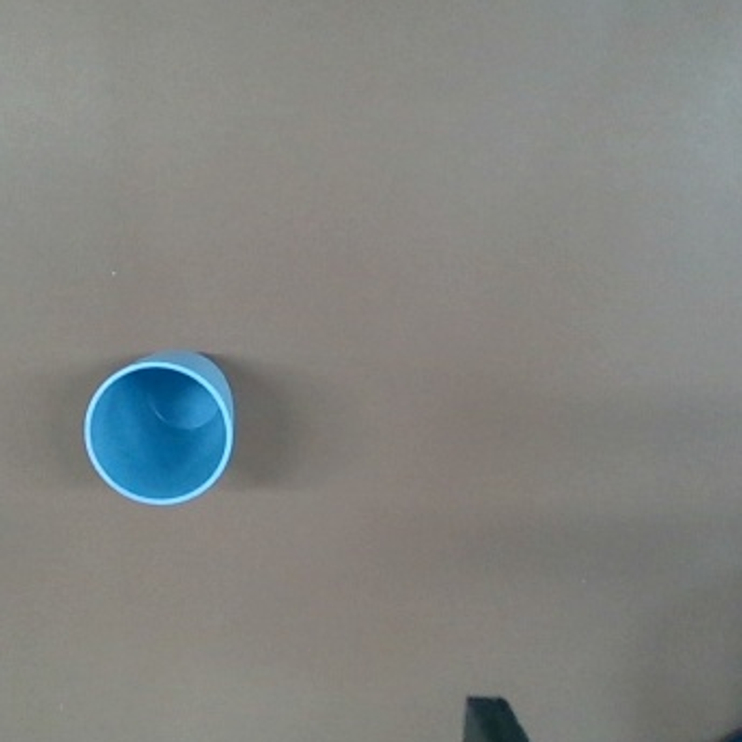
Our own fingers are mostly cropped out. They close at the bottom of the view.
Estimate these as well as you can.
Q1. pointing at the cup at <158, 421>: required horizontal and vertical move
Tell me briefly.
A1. It needs 6 cm left and 1 cm up.

